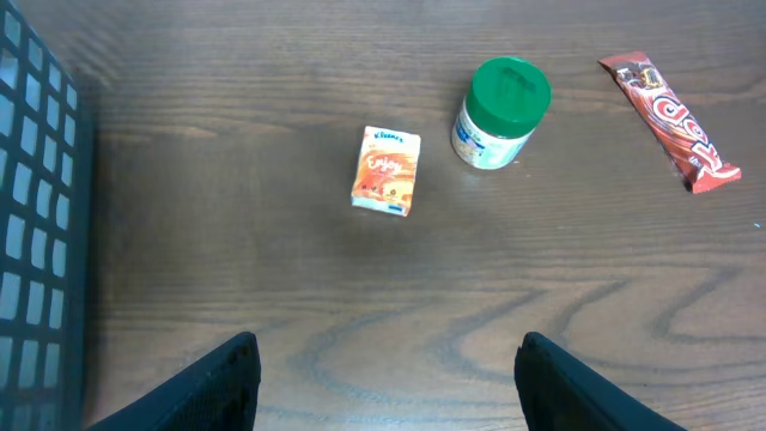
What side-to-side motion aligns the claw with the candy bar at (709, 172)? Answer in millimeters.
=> right 312
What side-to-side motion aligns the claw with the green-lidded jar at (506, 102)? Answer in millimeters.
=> right 97
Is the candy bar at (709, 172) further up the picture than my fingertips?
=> yes
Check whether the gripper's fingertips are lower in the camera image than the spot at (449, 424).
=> no
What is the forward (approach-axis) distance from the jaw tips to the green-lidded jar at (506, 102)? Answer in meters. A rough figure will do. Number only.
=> 0.25
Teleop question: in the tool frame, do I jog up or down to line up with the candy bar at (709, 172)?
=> down
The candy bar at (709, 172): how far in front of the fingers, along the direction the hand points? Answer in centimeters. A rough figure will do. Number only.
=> 28
